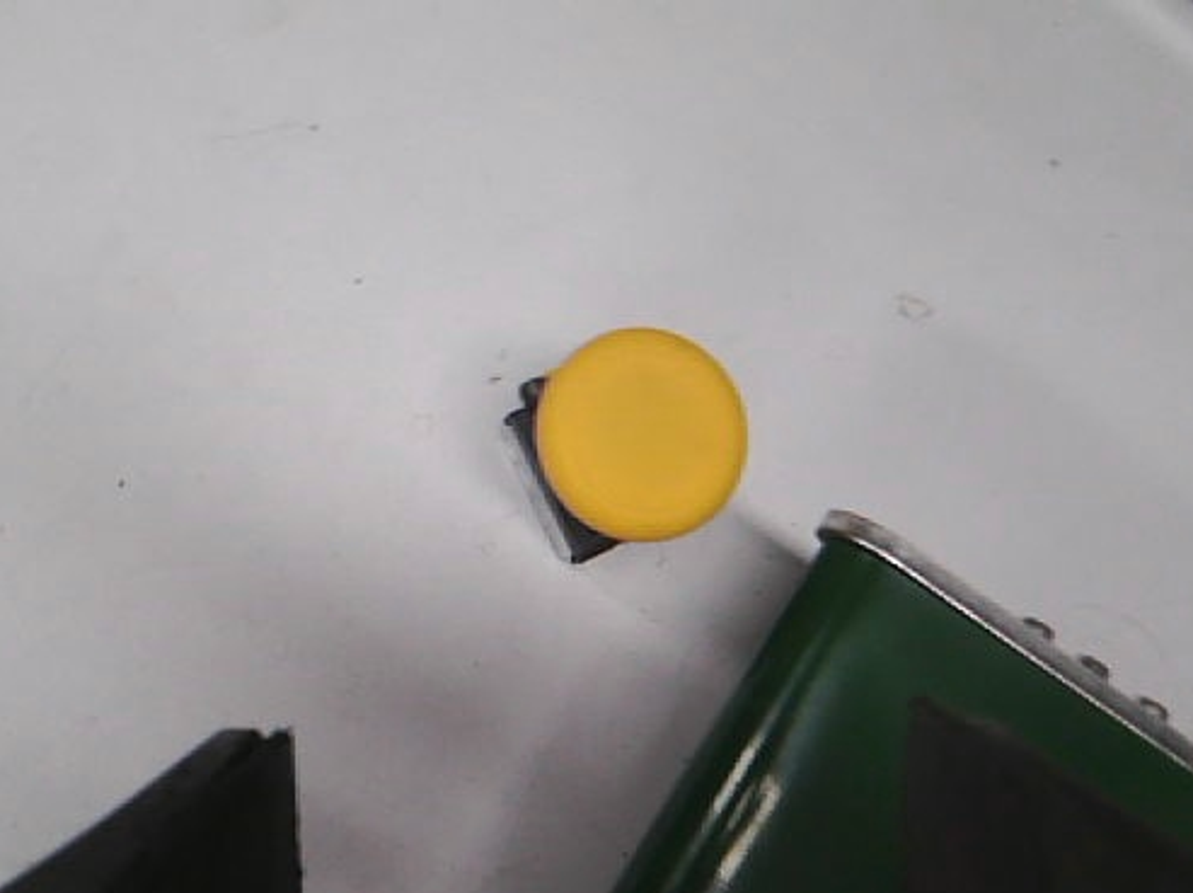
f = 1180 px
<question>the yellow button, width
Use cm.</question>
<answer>3.8</answer>
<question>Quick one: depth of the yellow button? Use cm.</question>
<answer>21.0</answer>
